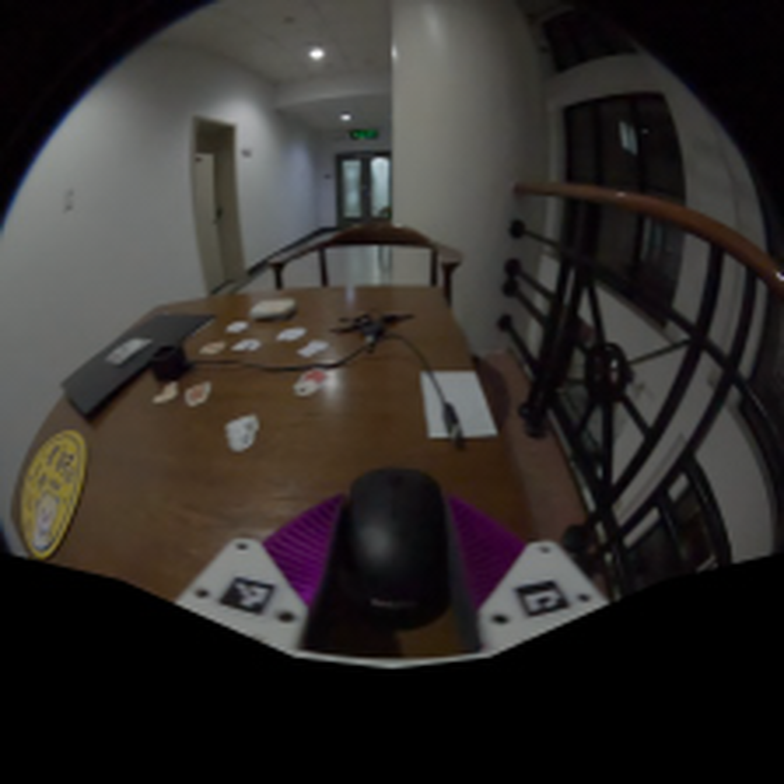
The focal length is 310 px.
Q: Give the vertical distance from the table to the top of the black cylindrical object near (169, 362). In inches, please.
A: Roughly 1.2 in
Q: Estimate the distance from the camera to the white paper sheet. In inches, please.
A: Roughly 12.2 in
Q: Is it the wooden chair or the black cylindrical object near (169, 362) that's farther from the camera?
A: The wooden chair
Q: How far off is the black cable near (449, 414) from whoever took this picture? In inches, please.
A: Roughly 10.5 in
